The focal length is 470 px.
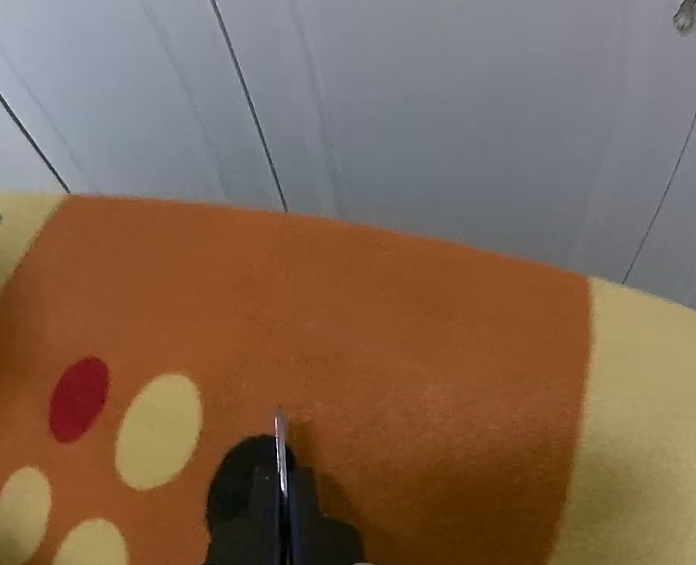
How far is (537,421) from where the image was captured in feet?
0.432

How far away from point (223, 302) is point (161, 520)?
82 mm

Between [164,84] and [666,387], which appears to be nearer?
[666,387]

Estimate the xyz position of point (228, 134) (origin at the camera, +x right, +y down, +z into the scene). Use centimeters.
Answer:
(-14.1, -18.7, 55.5)

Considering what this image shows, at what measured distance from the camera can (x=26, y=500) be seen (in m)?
0.131

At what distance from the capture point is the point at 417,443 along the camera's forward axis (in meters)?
0.132

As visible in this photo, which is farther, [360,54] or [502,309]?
[360,54]

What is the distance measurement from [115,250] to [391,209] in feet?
1.364

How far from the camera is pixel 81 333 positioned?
0.569 ft

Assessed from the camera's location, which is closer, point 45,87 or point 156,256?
point 156,256

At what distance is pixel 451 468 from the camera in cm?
12.7

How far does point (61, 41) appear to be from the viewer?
0.469 m

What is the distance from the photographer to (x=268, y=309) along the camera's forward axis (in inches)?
6.59

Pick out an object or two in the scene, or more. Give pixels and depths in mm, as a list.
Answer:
- silver fork (280, 444): 122 mm

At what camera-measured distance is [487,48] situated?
0.361 metres

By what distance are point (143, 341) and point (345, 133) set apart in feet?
1.278

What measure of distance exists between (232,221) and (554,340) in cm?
13.5

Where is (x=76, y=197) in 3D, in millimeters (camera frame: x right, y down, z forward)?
(-148, -53, 231)
